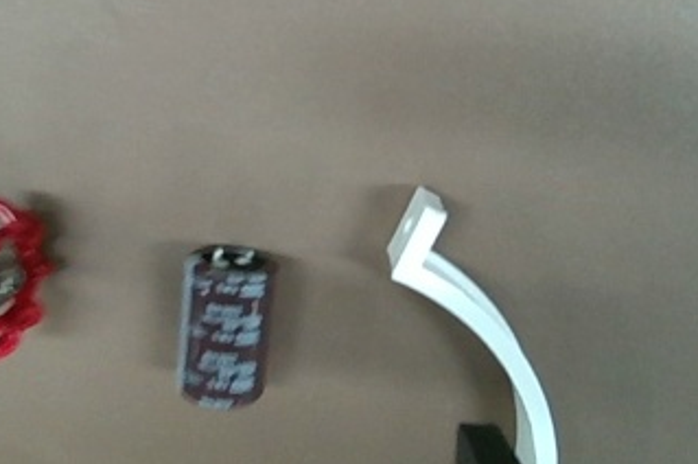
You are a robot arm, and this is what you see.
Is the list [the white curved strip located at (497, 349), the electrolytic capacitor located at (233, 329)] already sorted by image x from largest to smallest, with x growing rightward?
yes
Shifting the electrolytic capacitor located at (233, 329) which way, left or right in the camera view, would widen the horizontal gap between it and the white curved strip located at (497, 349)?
left
